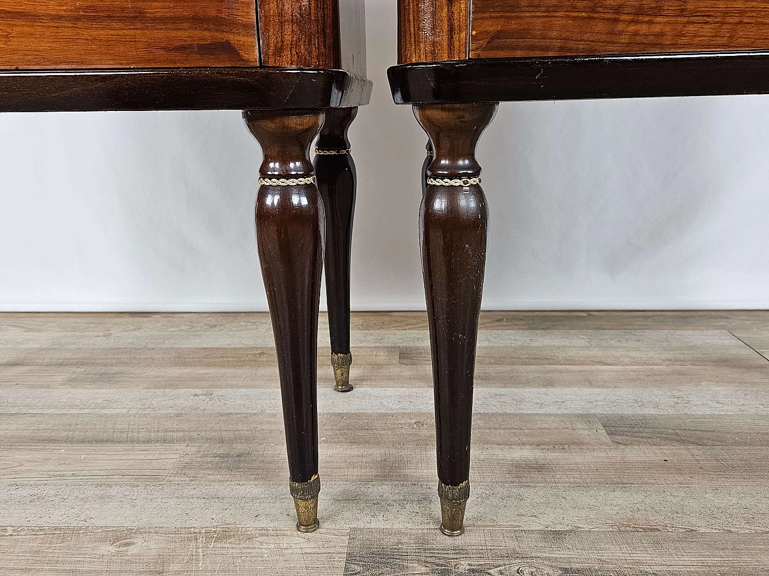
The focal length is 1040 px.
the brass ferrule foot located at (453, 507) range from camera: 82 centimeters
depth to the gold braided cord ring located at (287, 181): 75 centimeters
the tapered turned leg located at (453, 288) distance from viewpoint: 75 centimeters
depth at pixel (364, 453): 96 centimeters
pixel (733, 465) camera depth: 93 centimeters
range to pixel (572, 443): 97 centimeters
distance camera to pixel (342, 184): 105 centimeters
